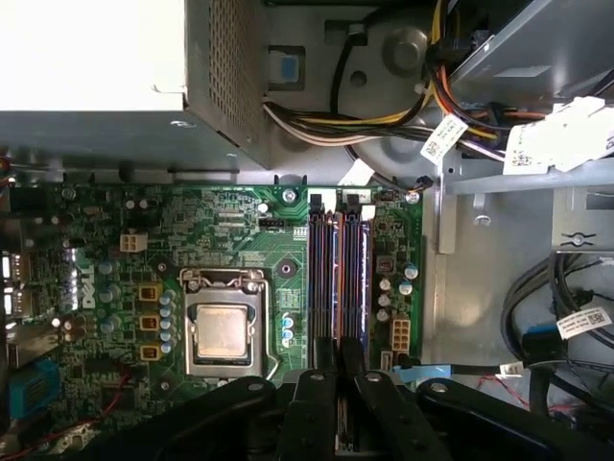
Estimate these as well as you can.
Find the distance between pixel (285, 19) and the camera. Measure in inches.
8.9 inches
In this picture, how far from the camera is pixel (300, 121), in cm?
21.1 centimeters
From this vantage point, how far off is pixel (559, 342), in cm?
21.6 centimeters
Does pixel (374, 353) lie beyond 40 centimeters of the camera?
no
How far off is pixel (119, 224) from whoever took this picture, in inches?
8.9 inches
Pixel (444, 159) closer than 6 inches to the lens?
no
